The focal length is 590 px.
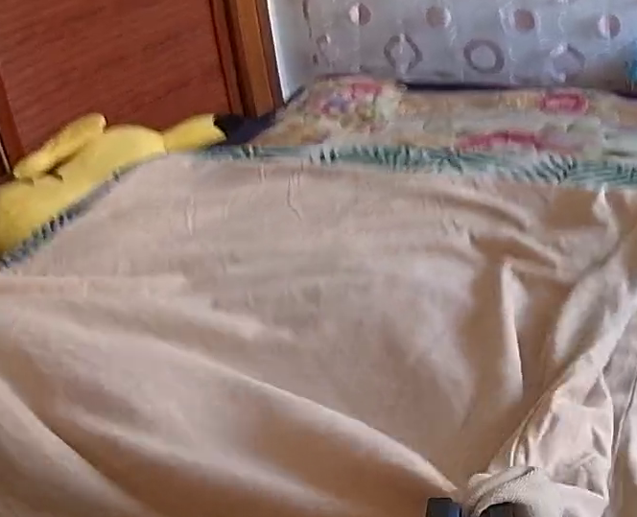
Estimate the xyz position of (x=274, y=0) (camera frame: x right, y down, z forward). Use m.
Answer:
(-0.239, -1.103, 2.387)

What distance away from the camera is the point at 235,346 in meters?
0.300

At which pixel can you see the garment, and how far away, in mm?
(282,329), 309 mm

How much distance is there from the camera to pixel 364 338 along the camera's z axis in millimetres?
286

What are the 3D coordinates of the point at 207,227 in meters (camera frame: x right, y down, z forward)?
(-0.085, -0.025, 0.449)

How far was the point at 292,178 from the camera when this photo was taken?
0.491 meters

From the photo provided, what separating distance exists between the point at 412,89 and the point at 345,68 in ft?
2.961

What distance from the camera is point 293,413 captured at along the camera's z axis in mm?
209

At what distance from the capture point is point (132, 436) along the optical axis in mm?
215

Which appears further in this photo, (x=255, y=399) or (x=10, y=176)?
(x=10, y=176)

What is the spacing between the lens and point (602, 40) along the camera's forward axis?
1.827m

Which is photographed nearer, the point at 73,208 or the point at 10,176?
the point at 73,208

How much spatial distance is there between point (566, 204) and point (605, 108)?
3.642 ft

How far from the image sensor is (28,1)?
96.4cm

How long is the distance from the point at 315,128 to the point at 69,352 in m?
1.213

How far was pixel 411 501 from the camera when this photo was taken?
0.545 feet

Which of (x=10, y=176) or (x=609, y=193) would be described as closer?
(x=609, y=193)

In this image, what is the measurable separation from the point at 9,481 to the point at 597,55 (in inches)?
84.07
